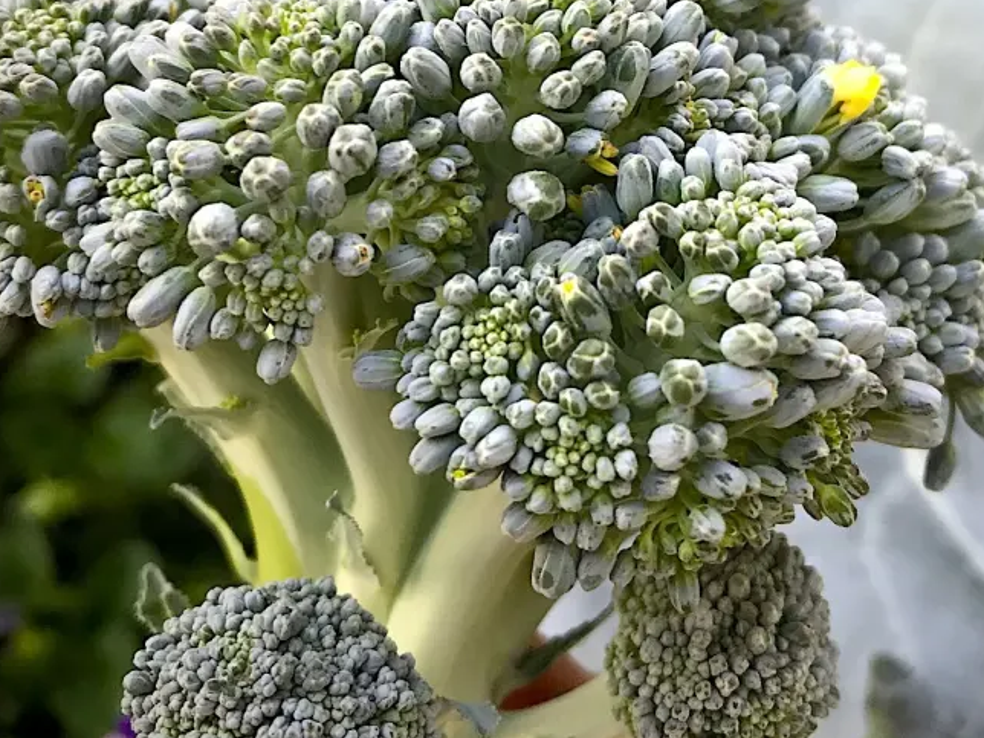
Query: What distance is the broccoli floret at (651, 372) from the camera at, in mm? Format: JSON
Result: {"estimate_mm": 201}
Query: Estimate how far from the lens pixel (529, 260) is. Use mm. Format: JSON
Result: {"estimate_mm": 206}
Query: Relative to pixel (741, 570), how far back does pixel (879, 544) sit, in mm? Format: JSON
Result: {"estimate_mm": 80}
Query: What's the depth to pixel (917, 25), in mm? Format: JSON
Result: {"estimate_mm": 322}
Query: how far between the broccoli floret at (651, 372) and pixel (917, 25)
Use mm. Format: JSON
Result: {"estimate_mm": 137}
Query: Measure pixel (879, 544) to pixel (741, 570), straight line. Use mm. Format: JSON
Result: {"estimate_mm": 86}
